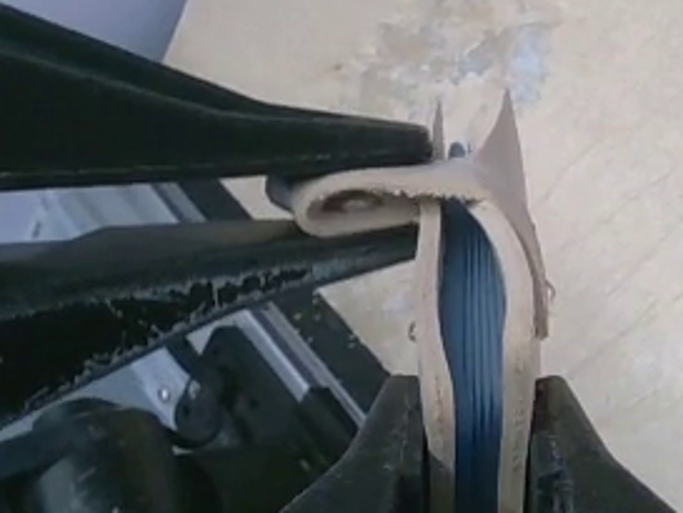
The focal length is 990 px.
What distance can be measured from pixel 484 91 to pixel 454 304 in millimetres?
295

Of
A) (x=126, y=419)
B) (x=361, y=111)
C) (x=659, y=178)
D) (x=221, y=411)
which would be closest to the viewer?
(x=659, y=178)

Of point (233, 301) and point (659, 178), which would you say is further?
point (659, 178)

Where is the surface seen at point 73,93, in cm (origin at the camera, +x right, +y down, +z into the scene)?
(-3.2, -2.0, 12.7)

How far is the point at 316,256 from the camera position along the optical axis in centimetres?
15.1

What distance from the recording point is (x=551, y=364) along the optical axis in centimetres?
38.1

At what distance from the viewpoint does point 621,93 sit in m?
0.361

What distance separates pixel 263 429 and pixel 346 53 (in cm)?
18.6

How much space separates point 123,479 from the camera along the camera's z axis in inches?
14.87

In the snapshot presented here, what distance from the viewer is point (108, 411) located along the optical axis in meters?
0.399

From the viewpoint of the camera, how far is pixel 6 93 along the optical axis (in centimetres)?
12.2

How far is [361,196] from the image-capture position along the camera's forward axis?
15.3 cm

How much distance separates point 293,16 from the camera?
19.90 inches

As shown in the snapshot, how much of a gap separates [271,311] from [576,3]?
0.225m

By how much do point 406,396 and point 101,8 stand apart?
1.658 ft

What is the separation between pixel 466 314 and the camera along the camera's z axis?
12.8 cm

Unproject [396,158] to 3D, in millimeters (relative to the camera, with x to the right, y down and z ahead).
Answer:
(9, -15, 156)

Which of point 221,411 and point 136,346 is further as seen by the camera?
point 221,411

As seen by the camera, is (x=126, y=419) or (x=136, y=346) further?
(x=126, y=419)

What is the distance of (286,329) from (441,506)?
1.283 ft

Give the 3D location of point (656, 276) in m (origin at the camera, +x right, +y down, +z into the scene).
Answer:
(0.115, 0.007, 0.347)

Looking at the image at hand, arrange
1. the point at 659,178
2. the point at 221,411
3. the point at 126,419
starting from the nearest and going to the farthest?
the point at 659,178
the point at 126,419
the point at 221,411
